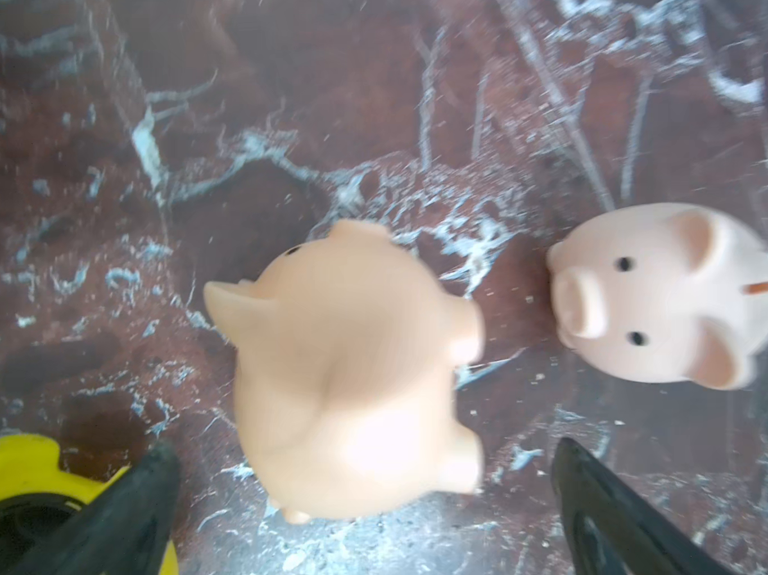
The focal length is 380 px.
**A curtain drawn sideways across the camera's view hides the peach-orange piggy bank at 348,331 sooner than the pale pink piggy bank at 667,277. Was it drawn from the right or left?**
Left

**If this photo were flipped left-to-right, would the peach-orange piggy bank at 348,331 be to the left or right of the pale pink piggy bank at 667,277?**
Right

